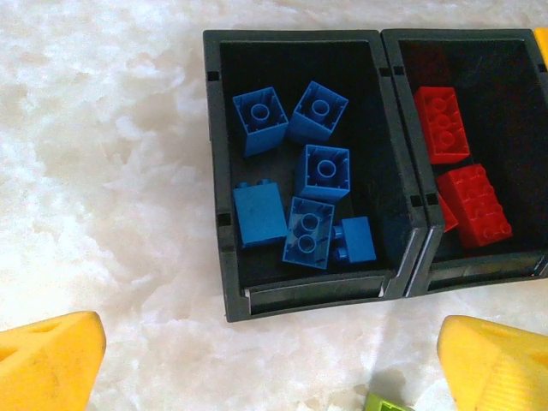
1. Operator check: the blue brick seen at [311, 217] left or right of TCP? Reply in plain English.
With respect to the fingers, the blue brick seen at [311, 217] is located on the right.
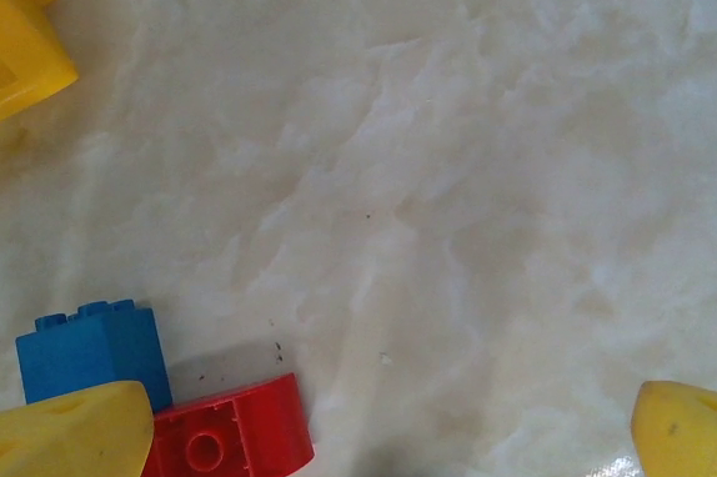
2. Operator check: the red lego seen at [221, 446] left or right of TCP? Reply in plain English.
With respect to the fingers, the red lego seen at [221, 446] is located on the left.
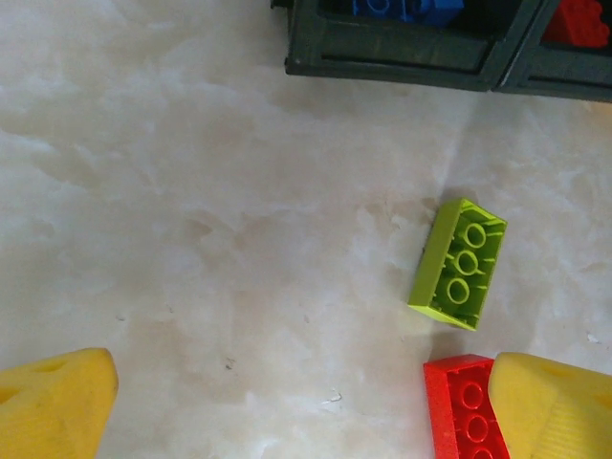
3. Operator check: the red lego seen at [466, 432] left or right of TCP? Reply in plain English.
With respect to the fingers, the red lego seen at [466, 432] is located on the right.
